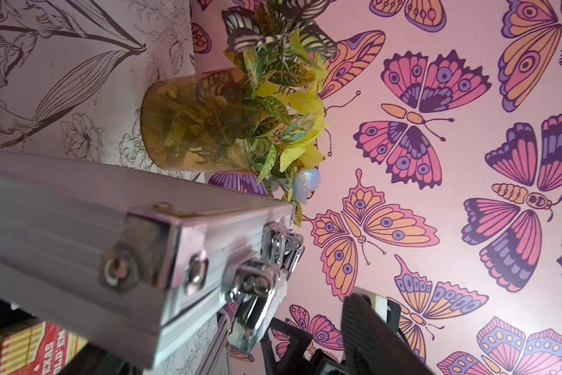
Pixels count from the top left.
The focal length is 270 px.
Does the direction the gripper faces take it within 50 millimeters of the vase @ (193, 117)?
no
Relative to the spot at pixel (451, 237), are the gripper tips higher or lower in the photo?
lower
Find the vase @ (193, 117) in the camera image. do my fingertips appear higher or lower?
lower
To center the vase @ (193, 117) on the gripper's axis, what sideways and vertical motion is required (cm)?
left by 7.8, down by 4.0
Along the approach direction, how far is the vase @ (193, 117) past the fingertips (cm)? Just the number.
29.6
